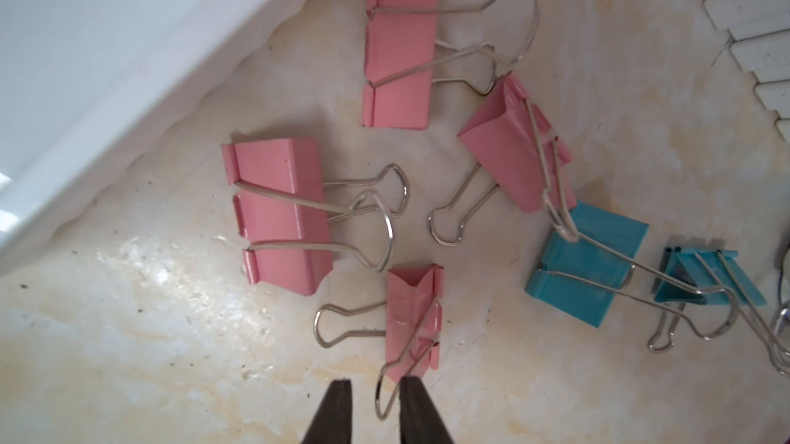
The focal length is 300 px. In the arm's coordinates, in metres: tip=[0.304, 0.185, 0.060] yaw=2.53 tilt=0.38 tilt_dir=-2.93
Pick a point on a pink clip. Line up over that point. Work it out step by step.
Pink clip: at (411, 319)
Where the gripper would land: (346, 325)
Error right in the picture: about 0.024 m
Error up in the picture: about 0.009 m
Picture right, in the arm's axes = (cos(yaw), sin(yaw)) = (cos(2.53), sin(2.53)) = (-0.819, 0.574)
Picture up, in the arm's axes = (-sin(yaw), cos(yaw)) = (-0.574, -0.819)
Move = error right * picture right + error up * picture up = 0.024 * (-0.819, 0.574) + 0.009 * (-0.574, -0.819) = (-0.025, 0.006) m
New position = tip + move = (0.304, 0.185) + (-0.025, 0.006) = (0.279, 0.191) m
Length of the move = sqrt((-0.025)^2 + 0.006^2) = 0.026 m
Lined up already (within 0.02 m)? 0.026 >= 0.02, so no
